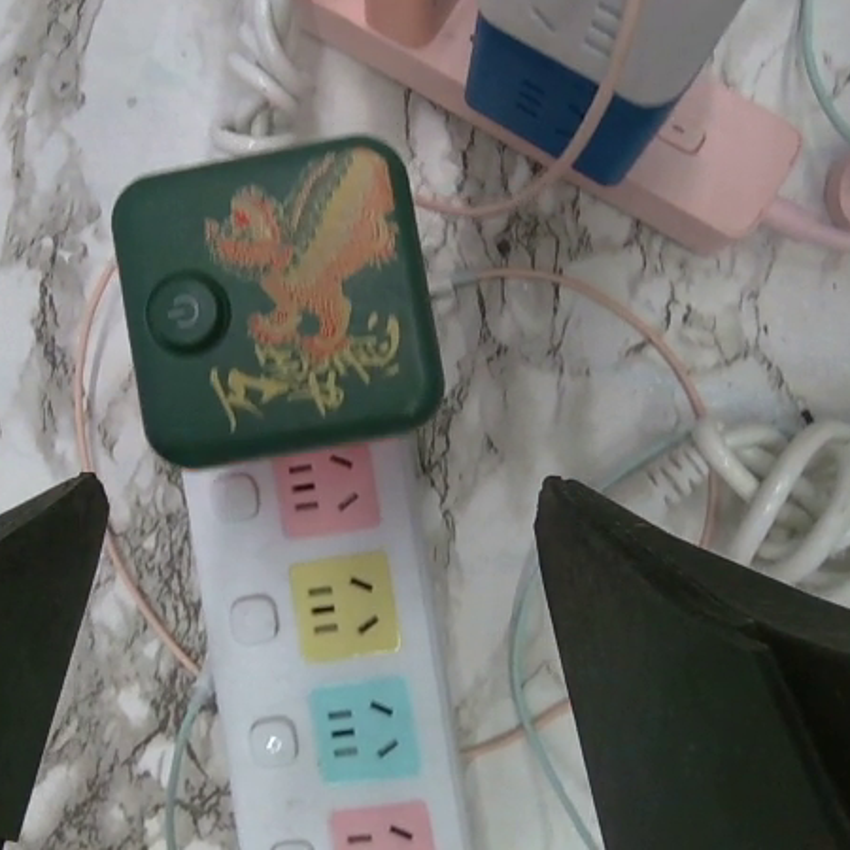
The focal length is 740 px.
(1) To bring the socket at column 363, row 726 to the blue stub, is the motion to the right or to the left in the image?
Solution: right
(2) Does the blue stub need to move down or up in the image so that it reaches the socket?
Solution: down
(3) Compared with 2.9in, is the socket wider? Yes or no?
Solution: no
